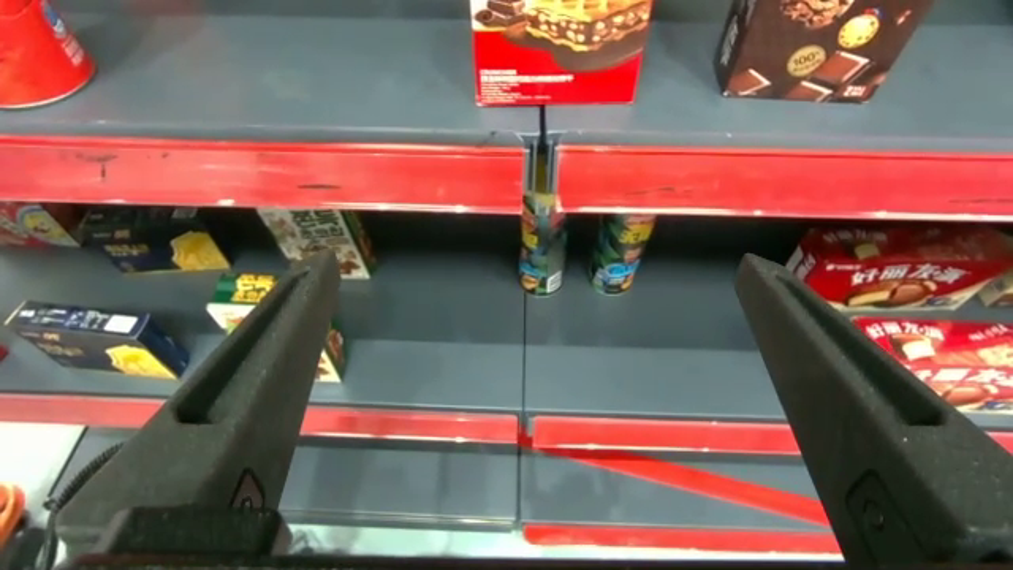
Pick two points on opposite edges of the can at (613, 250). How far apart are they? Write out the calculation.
Real size ≈ 6.1 cm
Edge pixels: (596, 246), (640, 257)
Size in pixels = √((640 - 596)² + (257 - 246)²) = 45 px
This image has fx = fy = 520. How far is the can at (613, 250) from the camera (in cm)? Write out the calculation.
Depth = focal length · real size / size in pixels = 520 · 6.1 / 45 = 70.5 cm
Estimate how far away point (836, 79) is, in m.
0.323
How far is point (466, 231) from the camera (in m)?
0.830
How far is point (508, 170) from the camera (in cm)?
31.5
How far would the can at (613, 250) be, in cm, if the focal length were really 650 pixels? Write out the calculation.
Depth = focal length · real size / size in pixels = 650 · 6.1 / 45 = 88.1 cm
